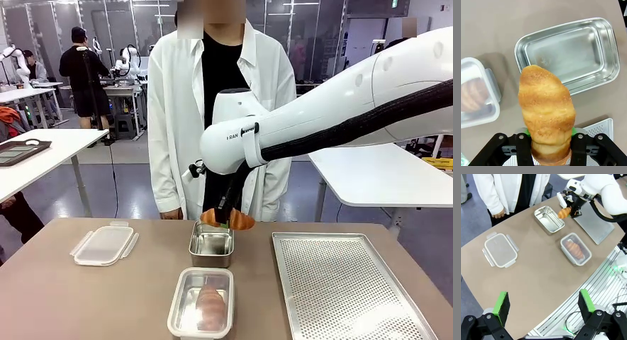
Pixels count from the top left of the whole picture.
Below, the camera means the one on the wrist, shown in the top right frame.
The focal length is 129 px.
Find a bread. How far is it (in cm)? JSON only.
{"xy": [546, 110], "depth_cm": 9.6}
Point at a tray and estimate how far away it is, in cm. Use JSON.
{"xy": [600, 126], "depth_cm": 33.8}
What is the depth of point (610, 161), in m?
0.076
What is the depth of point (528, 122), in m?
0.098
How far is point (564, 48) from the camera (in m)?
0.262
